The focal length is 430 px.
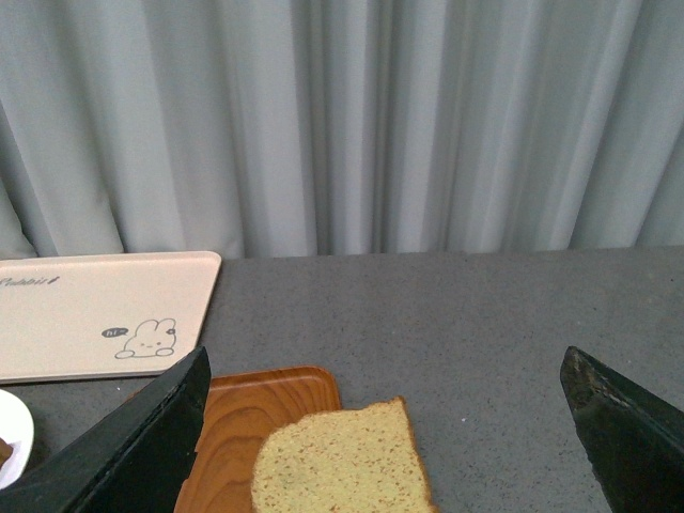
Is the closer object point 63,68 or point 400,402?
point 400,402

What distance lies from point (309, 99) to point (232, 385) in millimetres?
406

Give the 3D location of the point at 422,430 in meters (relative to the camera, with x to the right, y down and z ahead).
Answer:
(0.079, 0.167, 0.420)

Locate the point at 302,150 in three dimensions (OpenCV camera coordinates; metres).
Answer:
(-0.059, -0.166, 0.634)

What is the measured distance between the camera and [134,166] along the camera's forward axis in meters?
0.62

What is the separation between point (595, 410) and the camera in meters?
0.09

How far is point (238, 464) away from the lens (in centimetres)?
38.5

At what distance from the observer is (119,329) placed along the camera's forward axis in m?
0.55

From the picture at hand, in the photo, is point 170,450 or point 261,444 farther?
point 261,444

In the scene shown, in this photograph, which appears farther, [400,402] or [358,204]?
[358,204]

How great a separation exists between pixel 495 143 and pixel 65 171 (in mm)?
638

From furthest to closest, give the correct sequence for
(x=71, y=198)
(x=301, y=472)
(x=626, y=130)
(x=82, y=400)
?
(x=626, y=130), (x=71, y=198), (x=82, y=400), (x=301, y=472)

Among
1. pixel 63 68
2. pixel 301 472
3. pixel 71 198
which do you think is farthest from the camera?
pixel 71 198

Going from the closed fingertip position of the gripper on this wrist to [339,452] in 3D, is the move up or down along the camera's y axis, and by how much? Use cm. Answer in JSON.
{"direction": "down", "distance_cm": 14.1}

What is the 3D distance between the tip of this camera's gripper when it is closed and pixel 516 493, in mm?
348

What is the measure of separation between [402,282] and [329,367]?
0.692 feet

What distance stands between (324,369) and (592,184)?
56.7cm

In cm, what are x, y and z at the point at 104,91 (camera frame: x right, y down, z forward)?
(-32.3, -23.1, 57.2)

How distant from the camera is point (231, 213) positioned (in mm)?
680

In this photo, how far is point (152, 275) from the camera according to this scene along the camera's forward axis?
0.67 meters

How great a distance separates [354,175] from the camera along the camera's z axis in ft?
2.19

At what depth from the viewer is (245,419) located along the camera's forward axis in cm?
42.8

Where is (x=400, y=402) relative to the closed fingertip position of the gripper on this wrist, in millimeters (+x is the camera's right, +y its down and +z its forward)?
(47, 110, 300)

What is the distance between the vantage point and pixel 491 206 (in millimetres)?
704

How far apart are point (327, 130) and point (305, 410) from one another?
0.41 m

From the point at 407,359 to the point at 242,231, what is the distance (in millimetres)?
356

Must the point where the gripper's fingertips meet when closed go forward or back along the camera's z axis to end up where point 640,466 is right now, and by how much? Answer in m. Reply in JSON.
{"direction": "back", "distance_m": 0.024}
